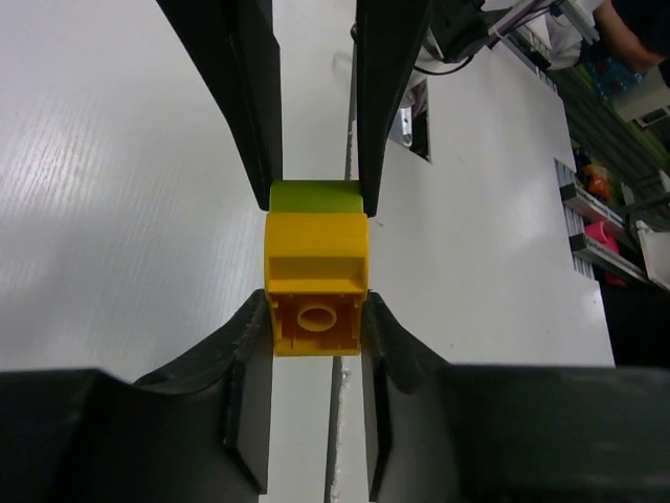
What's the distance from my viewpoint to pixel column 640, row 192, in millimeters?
About 4025 millimeters.
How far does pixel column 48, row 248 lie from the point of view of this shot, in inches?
10.1 inches, roughly.
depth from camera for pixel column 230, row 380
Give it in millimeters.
83 millimeters, roughly.
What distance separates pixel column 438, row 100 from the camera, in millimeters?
Looks like 604 millimeters.
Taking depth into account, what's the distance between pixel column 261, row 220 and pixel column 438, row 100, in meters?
roughly 0.380 meters
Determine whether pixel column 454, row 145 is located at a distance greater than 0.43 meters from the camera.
yes
